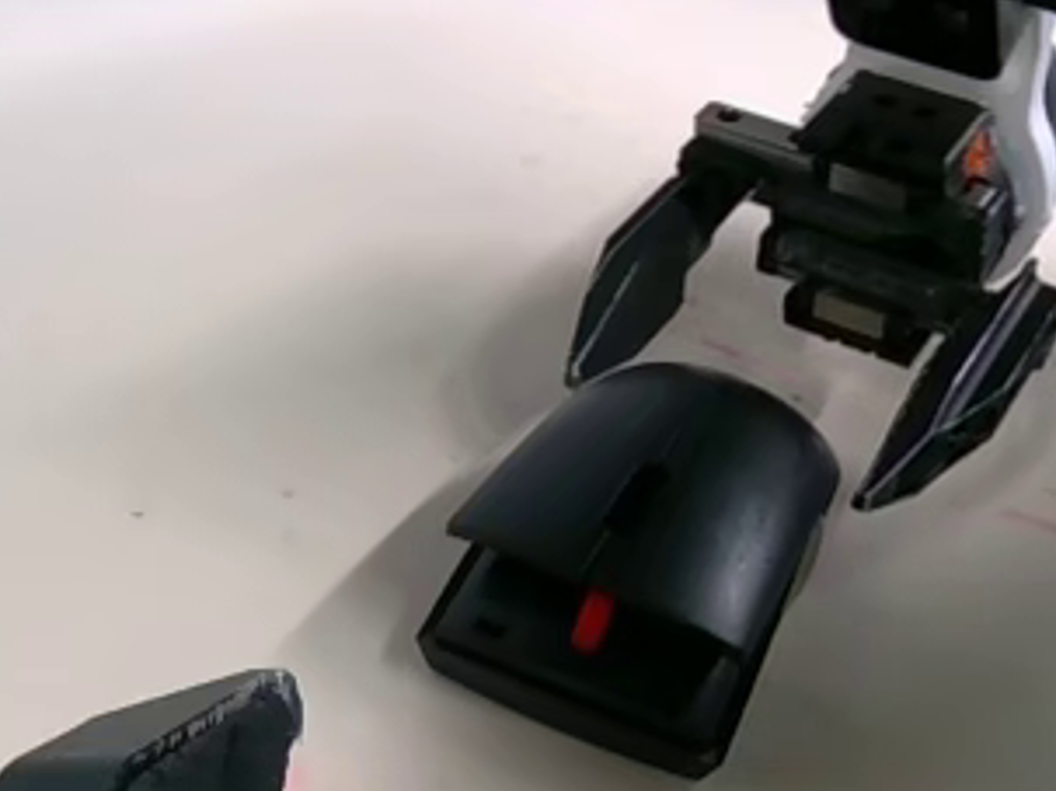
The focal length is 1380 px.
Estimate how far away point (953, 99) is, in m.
0.319
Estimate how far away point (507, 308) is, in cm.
37.0
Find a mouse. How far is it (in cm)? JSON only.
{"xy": [646, 534], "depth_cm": 24.2}
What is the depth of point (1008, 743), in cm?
26.8
